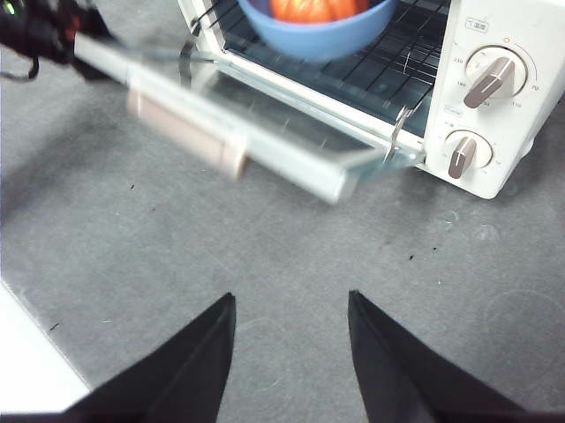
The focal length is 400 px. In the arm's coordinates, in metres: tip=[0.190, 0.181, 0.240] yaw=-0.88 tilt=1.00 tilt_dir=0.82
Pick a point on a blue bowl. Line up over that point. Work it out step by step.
Blue bowl: at (318, 33)
Spot straight below the gripper: (345, 415)
Error right in the picture ≈ 0.011 m, after correcting for the viewing angle (in raw pixels, the point is left of the landing spot)
Error up in the picture ≈ 0.211 m
Picture right, in the arm's axes = (cos(yaw), sin(yaw)) = (cos(-0.88), sin(-0.88)) = (0.637, -0.771)
Picture up, in the arm's axes = (-sin(yaw), cos(yaw)) = (0.771, 0.637)
Move = error right × picture right + error up × picture up = 0.011 × (0.637, -0.771) + 0.211 × (0.771, 0.637) = (0.170, 0.126) m
Goal = tip + move = (0.190, 0.181) + (0.170, 0.126) = (0.360, 0.307) m
Length of the move = √(0.170² + 0.126²) = 0.212 m
Lined up to begin with (within 0.02 m)? 0.212 ≥ 0.02, so no
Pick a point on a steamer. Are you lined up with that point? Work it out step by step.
Steamer: at (520, 133)
Spot straight below the gripper: (345, 415)
Error right in the picture ≈ 0.136 m
Error up in the picture ≈ 0.149 m
Picture right, in the arm's axes = (cos(yaw), sin(yaw)) = (cos(-0.88), sin(-0.88)) = (0.637, -0.771)
Picture up, in the arm's axes = (-sin(yaw), cos(yaw)) = (0.771, 0.637)
Move = error right × picture right + error up × picture up = 0.136 × (0.637, -0.771) + 0.149 × (0.771, 0.637) = (0.202, -0.010) m
Goal = tip + move = (0.190, 0.181) + (0.202, -0.010) = (0.392, 0.171) m
Length of the move = √(0.202² + (-0.010)²) = 0.202 m
Lined up (within 0.02 m)? 0.202 ≥ 0.02, so no
